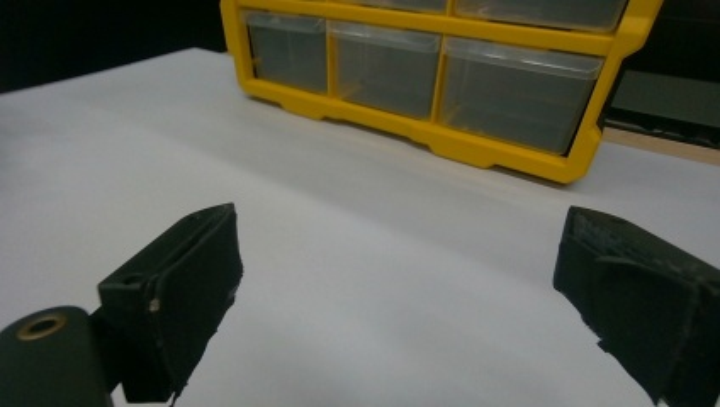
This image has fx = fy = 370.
What depth does the camera see the point at (x=124, y=231) at? Use cm. Round it. Answer: Roughly 27 cm.
Quick one: the point at (x=94, y=168) or the point at (x=133, y=336), which is farther out from the camera? Answer: The point at (x=94, y=168).
What's the range from the camera to the point at (x=123, y=321)? Use cm. Round it. Answer: Roughly 6 cm.
The point at (x=369, y=78) is how far from the camera? Use cm. Round it. Answer: Roughly 37 cm.
How far away does the point at (x=464, y=317) sit from the point where this was shot? Use cm. Round it. Answer: Roughly 21 cm.
What's the distance from my viewpoint to the point at (x=291, y=163)? Use cm. Round it. Answer: Roughly 35 cm.
Give the 3D distance separating the point at (x=124, y=231) and the point at (x=369, y=78). Use cm. Round it. Answer: Roughly 25 cm.
